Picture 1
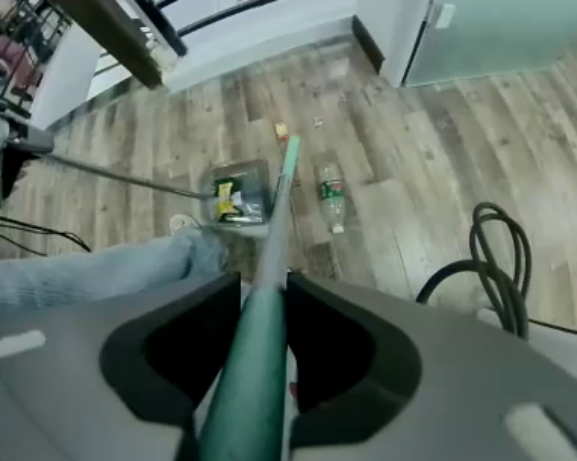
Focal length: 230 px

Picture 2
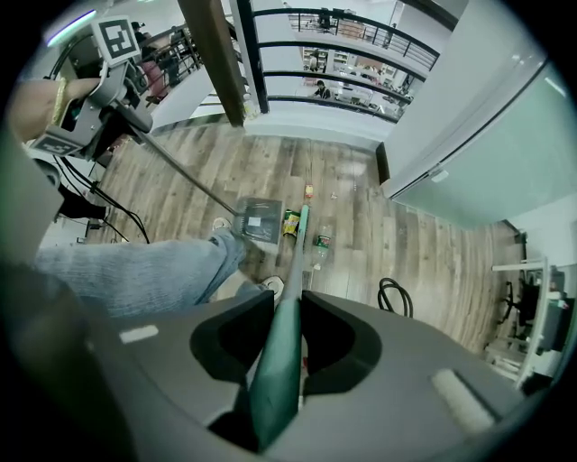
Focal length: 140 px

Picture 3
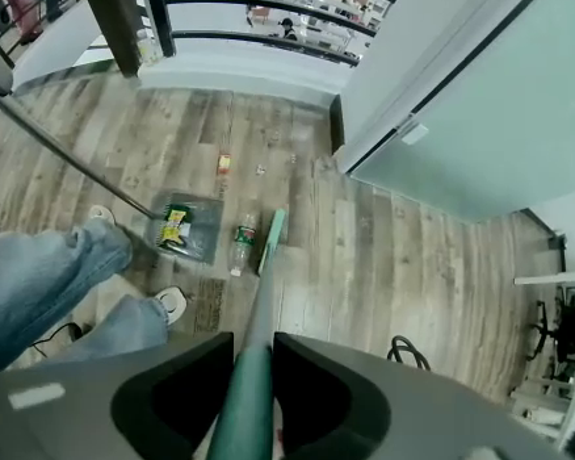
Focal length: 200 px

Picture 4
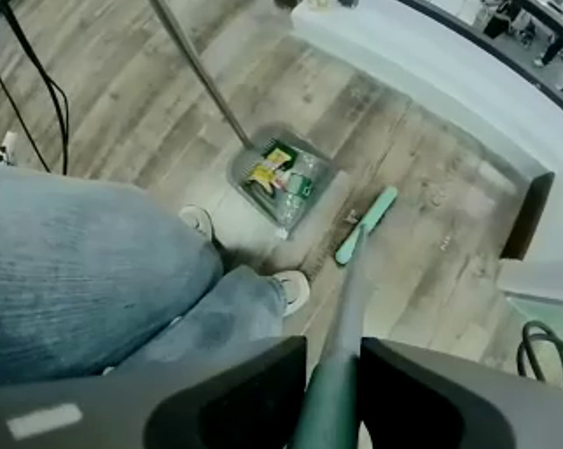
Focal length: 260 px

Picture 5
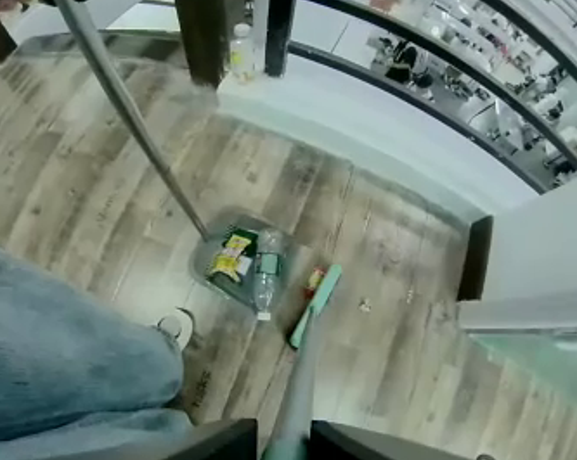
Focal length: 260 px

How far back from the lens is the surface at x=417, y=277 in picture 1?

79.5 cm

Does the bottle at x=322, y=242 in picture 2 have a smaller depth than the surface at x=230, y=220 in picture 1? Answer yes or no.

yes

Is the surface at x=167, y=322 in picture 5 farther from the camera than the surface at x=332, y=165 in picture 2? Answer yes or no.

no

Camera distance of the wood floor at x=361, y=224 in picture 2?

79.2 cm

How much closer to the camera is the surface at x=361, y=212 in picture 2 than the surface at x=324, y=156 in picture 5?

14.2 cm

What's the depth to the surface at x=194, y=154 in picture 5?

88.9 cm

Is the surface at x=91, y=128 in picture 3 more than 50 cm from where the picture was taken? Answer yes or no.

yes

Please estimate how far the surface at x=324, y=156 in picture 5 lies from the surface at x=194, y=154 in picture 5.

44.7 cm

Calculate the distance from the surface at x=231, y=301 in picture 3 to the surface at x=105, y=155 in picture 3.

90.5 cm

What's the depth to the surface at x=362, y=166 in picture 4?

78.5 cm

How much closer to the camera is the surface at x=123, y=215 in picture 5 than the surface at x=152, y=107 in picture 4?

15.0 cm

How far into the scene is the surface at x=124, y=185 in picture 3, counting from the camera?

68.0 cm

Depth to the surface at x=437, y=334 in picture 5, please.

78.5 cm

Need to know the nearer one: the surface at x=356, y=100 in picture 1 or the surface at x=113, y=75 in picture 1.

the surface at x=356, y=100 in picture 1

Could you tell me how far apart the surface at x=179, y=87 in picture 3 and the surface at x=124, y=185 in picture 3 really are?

62.6 cm

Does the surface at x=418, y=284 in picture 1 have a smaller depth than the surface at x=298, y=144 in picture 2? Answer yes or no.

yes

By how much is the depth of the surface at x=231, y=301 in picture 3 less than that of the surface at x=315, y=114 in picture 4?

12.3 cm

